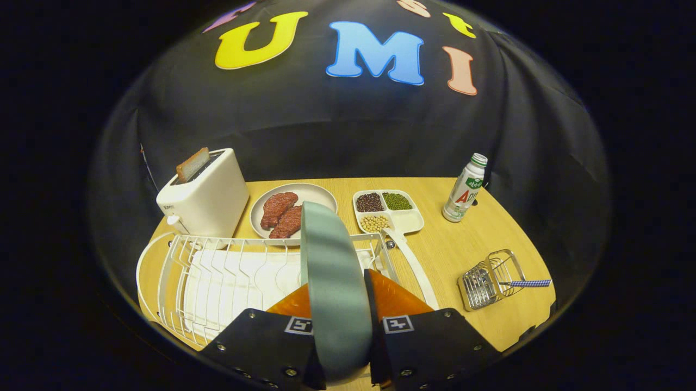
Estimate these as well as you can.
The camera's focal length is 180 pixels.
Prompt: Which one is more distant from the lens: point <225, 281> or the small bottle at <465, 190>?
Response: I think the small bottle at <465, 190>.

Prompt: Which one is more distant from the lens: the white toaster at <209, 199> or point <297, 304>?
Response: I think the white toaster at <209, 199>.

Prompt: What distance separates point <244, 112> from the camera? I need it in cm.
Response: It's roughly 40.6 cm from the lens.

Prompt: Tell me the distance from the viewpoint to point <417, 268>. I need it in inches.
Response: About 6.6 in from the camera.

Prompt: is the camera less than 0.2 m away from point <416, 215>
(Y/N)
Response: N.

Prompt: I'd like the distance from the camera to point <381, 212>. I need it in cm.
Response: Estimated at 39.3 cm.

